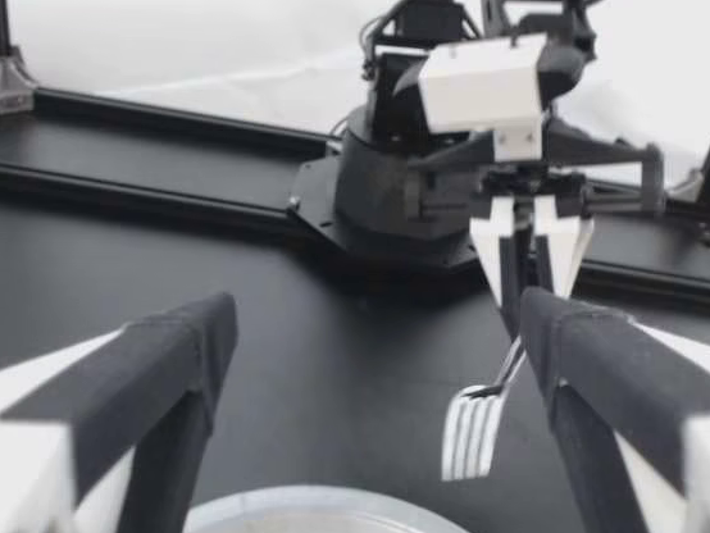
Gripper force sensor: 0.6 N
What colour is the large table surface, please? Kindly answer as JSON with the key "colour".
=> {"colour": "black"}
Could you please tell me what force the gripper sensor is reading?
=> 0.6 N
What's the z-distance of the spot at column 330, row 529 from the camera?
=> 0.441 m
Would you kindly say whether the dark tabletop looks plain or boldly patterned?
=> Plain
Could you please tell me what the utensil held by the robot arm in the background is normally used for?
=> Eating food
